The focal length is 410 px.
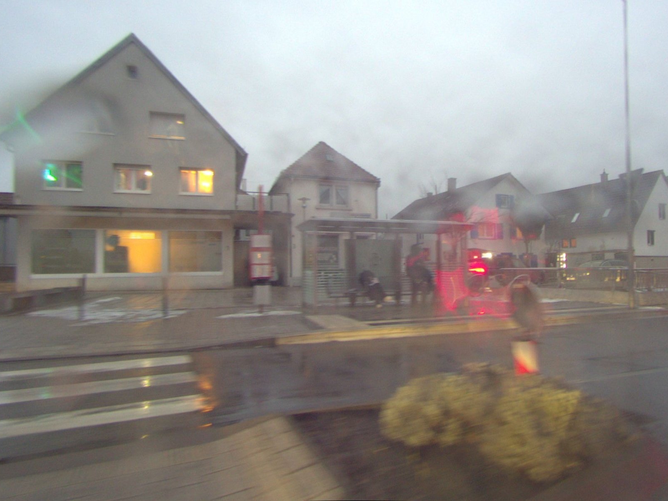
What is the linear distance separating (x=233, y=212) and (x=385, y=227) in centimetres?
1229

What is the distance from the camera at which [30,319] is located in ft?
30.6

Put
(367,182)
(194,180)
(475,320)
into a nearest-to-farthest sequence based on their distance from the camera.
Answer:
(475,320), (194,180), (367,182)

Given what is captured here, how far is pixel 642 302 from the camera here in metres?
11.0

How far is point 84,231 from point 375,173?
638 inches

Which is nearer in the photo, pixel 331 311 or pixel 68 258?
pixel 331 311

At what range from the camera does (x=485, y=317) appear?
8701mm

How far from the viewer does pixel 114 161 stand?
21.7 m

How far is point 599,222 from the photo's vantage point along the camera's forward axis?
37.8 m

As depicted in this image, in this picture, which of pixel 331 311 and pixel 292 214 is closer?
pixel 331 311

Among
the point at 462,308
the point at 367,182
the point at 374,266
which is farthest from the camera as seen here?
the point at 367,182

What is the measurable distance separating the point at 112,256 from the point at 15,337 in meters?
15.1

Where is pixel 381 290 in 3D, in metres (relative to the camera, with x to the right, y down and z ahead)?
(1.38, 1.10, 11.64)

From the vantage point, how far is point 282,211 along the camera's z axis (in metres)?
22.7

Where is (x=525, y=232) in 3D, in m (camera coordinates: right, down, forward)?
(14.11, -1.25, 29.51)

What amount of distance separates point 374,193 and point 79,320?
64.4 ft

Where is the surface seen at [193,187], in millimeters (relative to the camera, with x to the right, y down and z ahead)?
(-7486, -3260, 22633)

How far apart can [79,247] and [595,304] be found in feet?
73.1

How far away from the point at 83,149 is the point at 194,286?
8.38 m

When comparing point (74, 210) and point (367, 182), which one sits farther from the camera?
point (367, 182)

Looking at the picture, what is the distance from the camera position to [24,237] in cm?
2071

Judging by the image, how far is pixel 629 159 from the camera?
1079 centimetres

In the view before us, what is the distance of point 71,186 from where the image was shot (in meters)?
21.3
